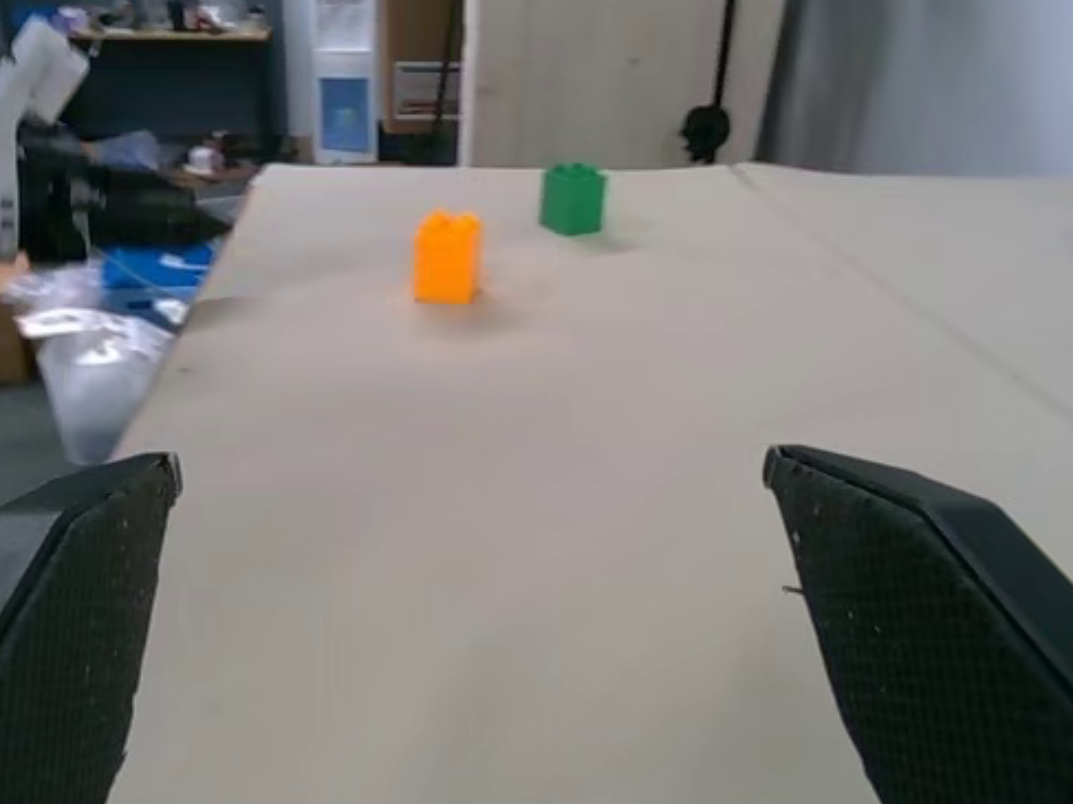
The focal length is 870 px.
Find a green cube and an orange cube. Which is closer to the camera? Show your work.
Green cube: at (573, 188), depth: about 56.1 cm
Orange cube: at (446, 238), depth: about 45.1 cm
Compare the depths: 45.1 < 56.1
Answer: orange cube
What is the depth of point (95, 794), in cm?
7.6
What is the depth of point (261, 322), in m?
0.442
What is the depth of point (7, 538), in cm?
7.3
